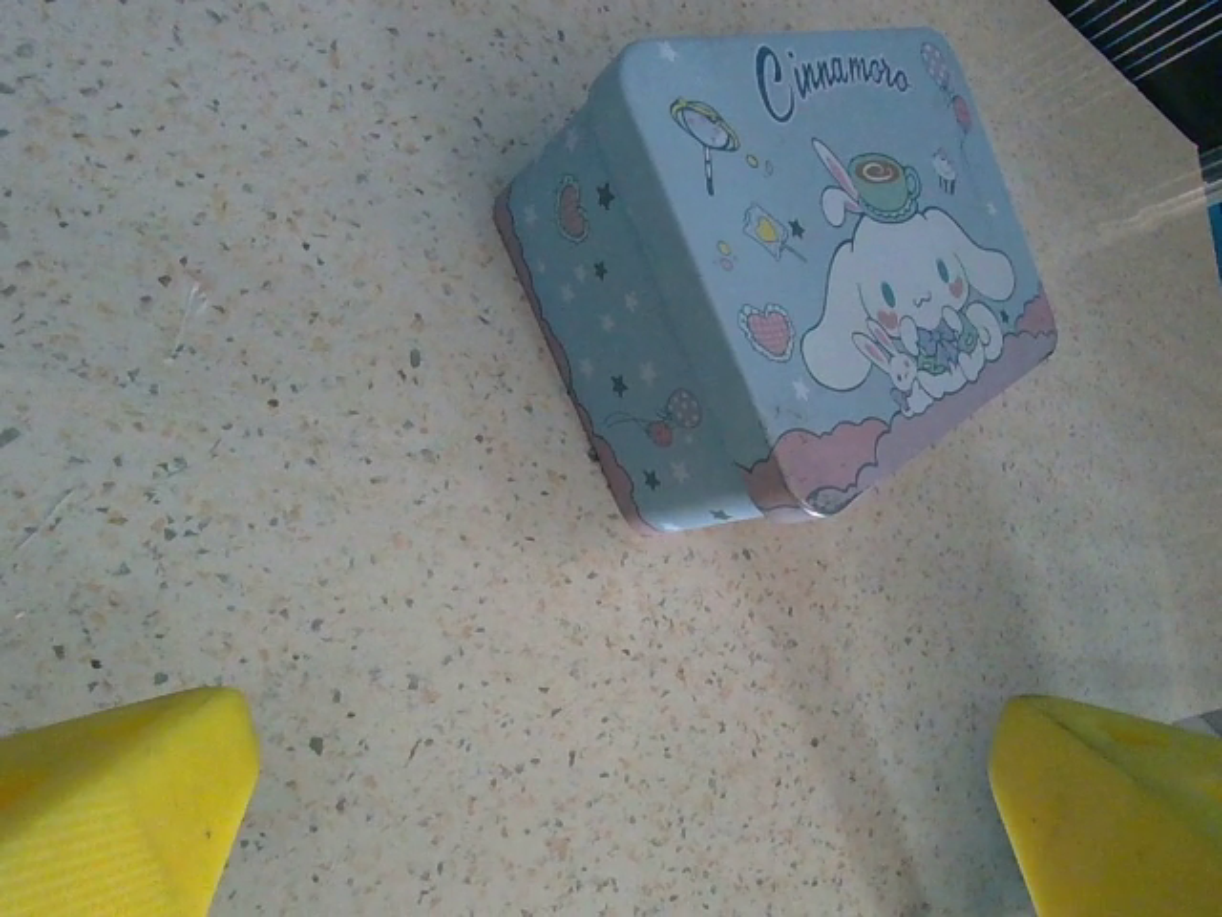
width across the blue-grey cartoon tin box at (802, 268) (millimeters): 126
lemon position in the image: Lemon not visible
